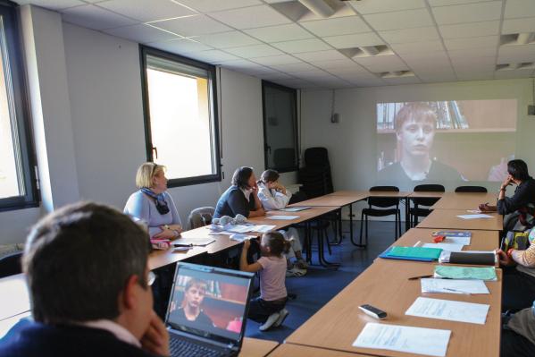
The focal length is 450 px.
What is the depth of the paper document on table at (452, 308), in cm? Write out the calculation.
Endpoints: (409, 307), (487, 316)
Physical size ~ 32.1 cm
Apparent size = sqrt((487 - 409)**2 + (316 - 307)**2) = 79 px
Distance from the camera = focal length * physical size / apparent size = 450 * 32.1 / 79 = 182.8 cm
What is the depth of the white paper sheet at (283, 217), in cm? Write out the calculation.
Endpoints: (267, 217), (299, 217)
Physical size ~ 33.6 cm
Apparent size = 299 - 267 = 32 px
Distance from the camera = focal length * physical size / apparent size = 450 * 33.6 / 32 = 472.5 cm
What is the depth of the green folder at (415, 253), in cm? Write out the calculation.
Endpoints: (384, 251), (440, 255)
Physical size ~ 34.5 cm
Apparent size = sqrt((440 - 384)**2 + (255 - 251)**2) = 56 px
Distance from the camera = focal length * physical size / apparent size = 450 * 34.5 / 56 = 277.2 cm
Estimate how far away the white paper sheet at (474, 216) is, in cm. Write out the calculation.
Endpoints: (457, 217), (491, 215)
Physical size ~ 33.9 cm
Apparent size = sqrt((491 - 457)**2 + (217 - 215)**2) = 34 px
Distance from the camera = focal length * physical size / apparent size = 450 * 33.9 / 34 = 448.7 cm
